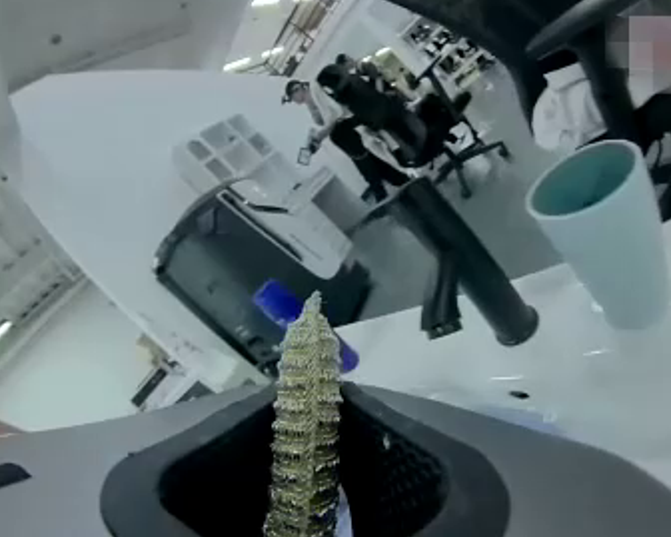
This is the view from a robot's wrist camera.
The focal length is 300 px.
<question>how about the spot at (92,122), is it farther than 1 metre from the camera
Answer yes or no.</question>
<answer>yes</answer>
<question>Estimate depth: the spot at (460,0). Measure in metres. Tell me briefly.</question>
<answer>The distance from the camera to the spot at (460,0) is 0.49 metres.</answer>
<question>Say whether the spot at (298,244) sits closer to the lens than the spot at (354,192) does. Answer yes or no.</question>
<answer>yes</answer>
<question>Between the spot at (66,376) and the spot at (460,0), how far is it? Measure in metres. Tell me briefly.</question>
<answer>The distance of the spot at (460,0) from the spot at (66,376) is about 4.77 metres.</answer>
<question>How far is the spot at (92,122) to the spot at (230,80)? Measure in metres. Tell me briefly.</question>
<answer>As the crow flies, the spot at (92,122) to the spot at (230,80) is 1.83 metres.</answer>
